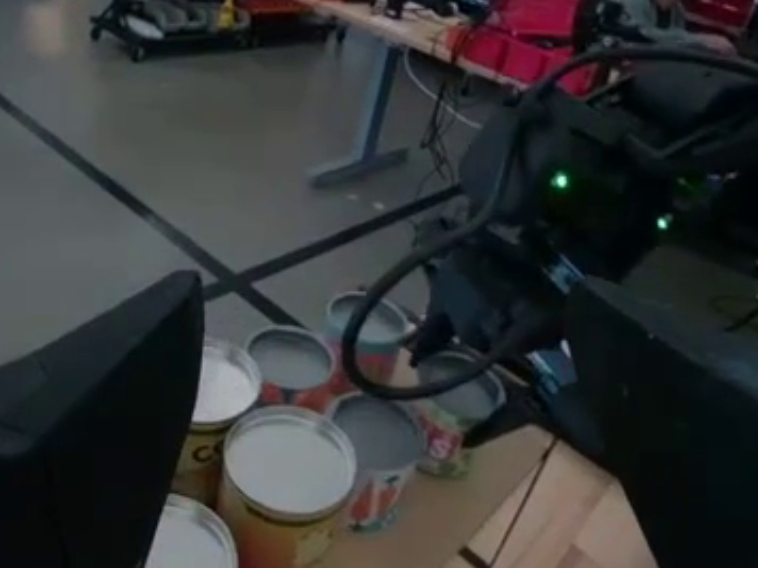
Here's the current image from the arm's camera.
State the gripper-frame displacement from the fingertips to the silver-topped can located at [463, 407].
3.0 in right / 9.6 in down / 11.7 in forward.
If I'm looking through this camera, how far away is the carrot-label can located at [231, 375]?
15.3 in.
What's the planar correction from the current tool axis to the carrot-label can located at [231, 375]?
2.8 in left / 6.8 in down.
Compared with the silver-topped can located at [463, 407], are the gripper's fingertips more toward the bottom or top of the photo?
Top.
